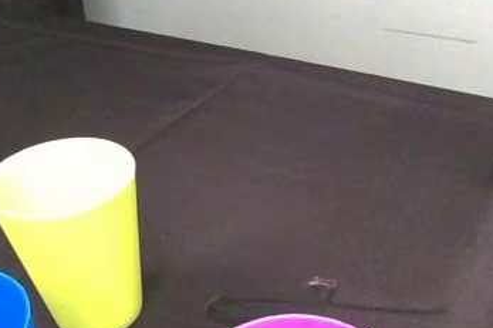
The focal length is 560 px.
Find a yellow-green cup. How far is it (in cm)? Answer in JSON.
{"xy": [61, 196], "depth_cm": 27.0}
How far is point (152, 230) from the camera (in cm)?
34.1
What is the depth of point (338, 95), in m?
0.480
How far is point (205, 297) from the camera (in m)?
0.295
